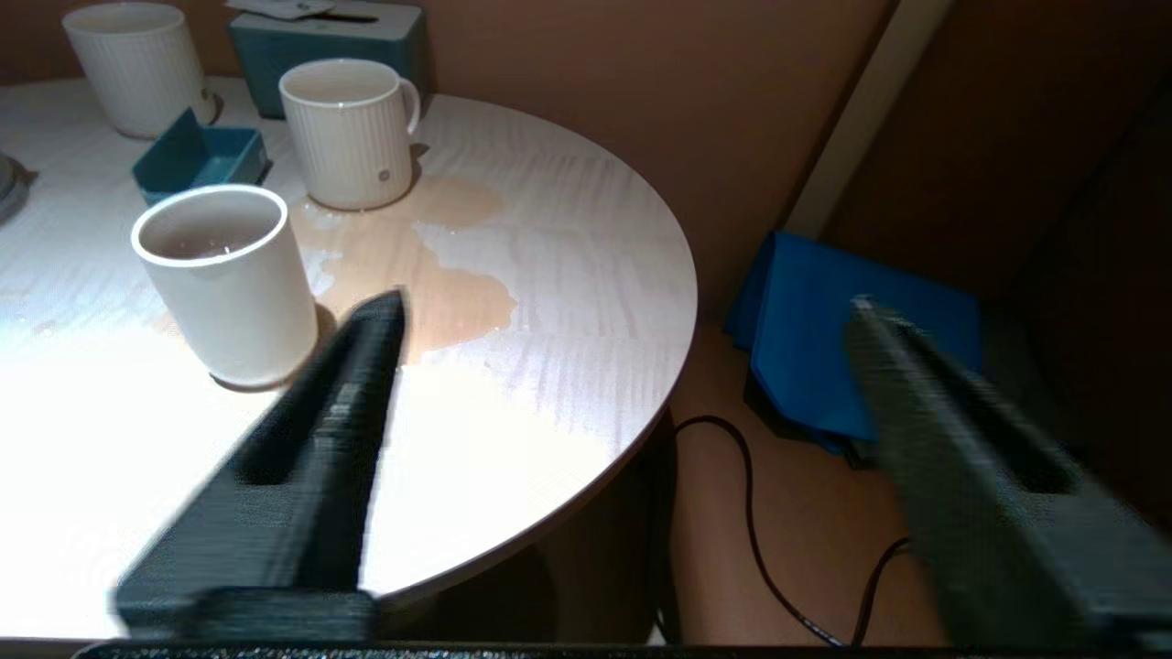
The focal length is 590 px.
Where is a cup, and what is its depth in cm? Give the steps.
Position in the image: (343, 181)
Edges: (342, 58), (372, 207)
Size in pixels = sqrt((372 - 342)**2 + (207 - 58)**2) = 152 px
Real size ~ 12.5 cm
Depth = focal length * real size / size in pixels = 590 * 12.5 / 152 = 48.5 cm
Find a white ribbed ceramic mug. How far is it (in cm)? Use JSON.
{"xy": [128, 35], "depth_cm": 50.0}
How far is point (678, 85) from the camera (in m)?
0.690
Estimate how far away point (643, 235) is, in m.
0.501
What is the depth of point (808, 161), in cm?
75.8
